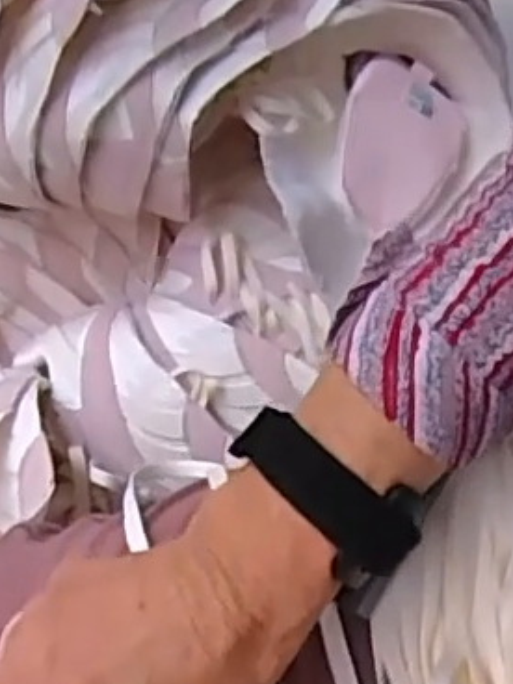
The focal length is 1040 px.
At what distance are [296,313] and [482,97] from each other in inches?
7.98

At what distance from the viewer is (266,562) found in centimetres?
32.8

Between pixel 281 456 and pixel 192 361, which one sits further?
pixel 192 361

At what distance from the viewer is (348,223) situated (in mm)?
672

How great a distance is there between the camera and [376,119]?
0.685 metres

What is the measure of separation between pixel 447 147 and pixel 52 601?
0.472 metres

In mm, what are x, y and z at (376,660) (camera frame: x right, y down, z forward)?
(47, 123, 412)

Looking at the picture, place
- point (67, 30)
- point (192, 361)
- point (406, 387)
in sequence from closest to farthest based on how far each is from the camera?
point (406, 387)
point (67, 30)
point (192, 361)

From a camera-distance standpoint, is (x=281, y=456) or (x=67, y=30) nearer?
(x=281, y=456)

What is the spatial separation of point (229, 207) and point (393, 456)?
1.429 feet

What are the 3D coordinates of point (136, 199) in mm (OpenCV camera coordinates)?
(-78, -93, 667)

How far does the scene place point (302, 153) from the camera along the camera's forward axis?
675mm

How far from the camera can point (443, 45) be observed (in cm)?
71.2

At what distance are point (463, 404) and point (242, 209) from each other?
0.438 meters

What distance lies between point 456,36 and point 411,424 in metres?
0.451

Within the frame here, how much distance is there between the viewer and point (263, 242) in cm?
70.9

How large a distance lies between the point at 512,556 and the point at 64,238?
18.45 inches

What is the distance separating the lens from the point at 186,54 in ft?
2.066

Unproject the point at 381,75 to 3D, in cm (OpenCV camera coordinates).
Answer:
(8.6, -18.2, 69.4)

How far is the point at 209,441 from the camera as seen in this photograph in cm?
66.0

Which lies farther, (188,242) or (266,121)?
(188,242)

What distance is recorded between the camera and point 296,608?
0.329 metres

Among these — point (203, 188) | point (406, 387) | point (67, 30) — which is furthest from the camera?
point (203, 188)
